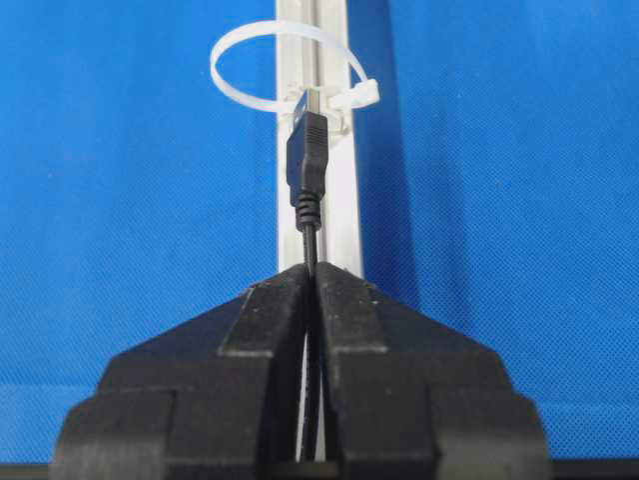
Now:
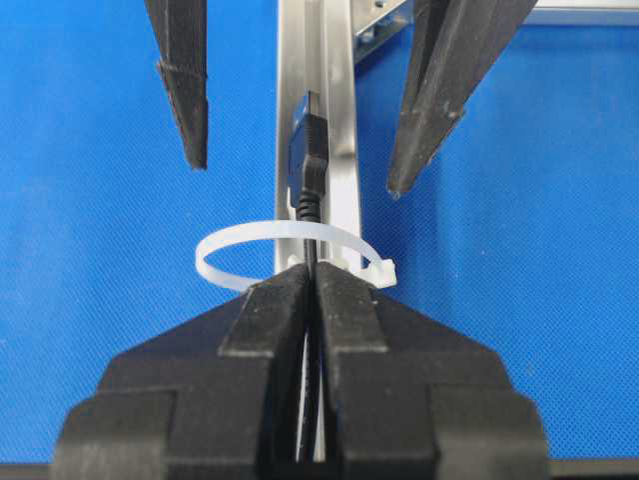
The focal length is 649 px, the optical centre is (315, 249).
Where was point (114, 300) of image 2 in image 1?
[143, 143]
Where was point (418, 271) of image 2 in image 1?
[403, 112]
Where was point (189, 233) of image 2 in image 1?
[205, 89]
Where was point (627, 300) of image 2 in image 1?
[583, 130]
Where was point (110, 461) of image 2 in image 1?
on the gripper
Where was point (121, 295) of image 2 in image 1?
[149, 139]
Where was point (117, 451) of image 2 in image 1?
on the gripper
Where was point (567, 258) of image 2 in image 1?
[532, 98]
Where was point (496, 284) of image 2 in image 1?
[470, 121]
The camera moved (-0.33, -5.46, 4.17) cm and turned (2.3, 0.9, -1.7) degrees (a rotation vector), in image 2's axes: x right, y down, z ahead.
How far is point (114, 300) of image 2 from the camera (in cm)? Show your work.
Same point in image 1: (143, 143)
Lens distortion: small
Without the rotation = (143, 143) rotated by (-2.3, -0.9, 1.7) degrees = (136, 164)
Disparity in y = 164 - 300 = -136 px
Pixels from centre = 164 - 249 = -85 px
Depth = (focal length × move down - pixels from centre × move ahead) / disparity = (649 × (-5.46) - (-85) × 4.17) / (-136) = (-3543.54 - (-354.45)) / (-136) = -3189.09 / (-136) = 23.4 cm
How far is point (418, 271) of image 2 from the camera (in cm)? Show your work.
Same point in image 1: (403, 112)
Lens distortion: small
Without the rotation = (403, 112) rotated by (-2.3, -0.9, 1.7) degrees = (396, 142)
Disparity in y = 142 - 271 = -129 px
Pixels from centre = 142 - 249 = -107 px
Depth = (focal length × move down - pixels from centre × move ahead) / disparity = (649 × (-5.46) - (-107) × 4.17) / (-129) = (-3543.54 - (-446.19)) / (-129) = -3097.35 / (-129) = 24.0 cm
